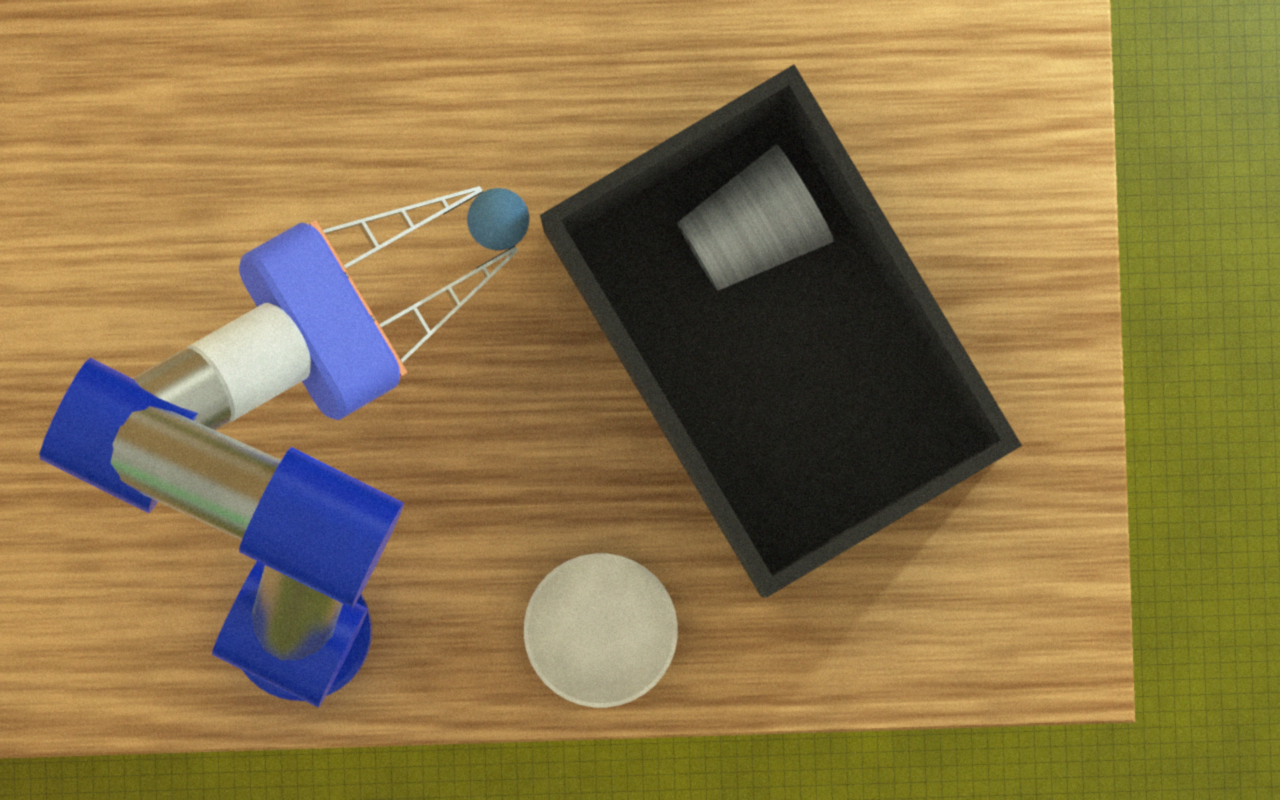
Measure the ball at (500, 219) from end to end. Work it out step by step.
Real size ≈ 4.2 cm
Edges: (467, 219), (529, 219)
Size in the image = 529 - 467 = 62 px
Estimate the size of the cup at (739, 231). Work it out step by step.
Real size ≈ 8.9 cm
Edges: (697, 257), (807, 191)
Size in the image = √((807 - 697)² + (257 - 191)²) = 128 px
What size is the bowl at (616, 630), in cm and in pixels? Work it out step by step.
Real size ≈ 10.7 cm
Edges: (524, 630), (677, 630)
Size in the image = 677 - 524 = 153 px
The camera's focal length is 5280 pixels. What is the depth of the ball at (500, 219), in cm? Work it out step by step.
Distance from the camera = focal length × real size / size in the image = 5280 × 4.2 / 62 = 357.7 cm
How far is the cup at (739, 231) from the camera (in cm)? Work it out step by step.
Distance from the camera = focal length × real size / size in the image = 5280 × 8.9 / 128 = 367.1 cm
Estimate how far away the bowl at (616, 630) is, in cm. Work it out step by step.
Distance from the camera = focal length × real size / size in the image = 5280 × 10.7 / 153 = 369.3 cm
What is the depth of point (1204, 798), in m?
4.450
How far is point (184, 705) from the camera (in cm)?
371.6
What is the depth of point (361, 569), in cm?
333.5
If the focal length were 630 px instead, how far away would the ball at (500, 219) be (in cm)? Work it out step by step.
Distance from the camera = focal length × real size / size in the image = 630 × 4.2 / 62 = 42.7 cm
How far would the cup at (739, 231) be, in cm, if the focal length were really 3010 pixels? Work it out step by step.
Distance from the camera = focal length × real size / size in the image = 3010 × 8.9 / 128 = 209.3 cm
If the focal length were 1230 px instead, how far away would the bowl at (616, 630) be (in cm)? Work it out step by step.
Distance from the camera = focal length × real size / size in the image = 1230 × 10.7 / 153 = 86.0 cm
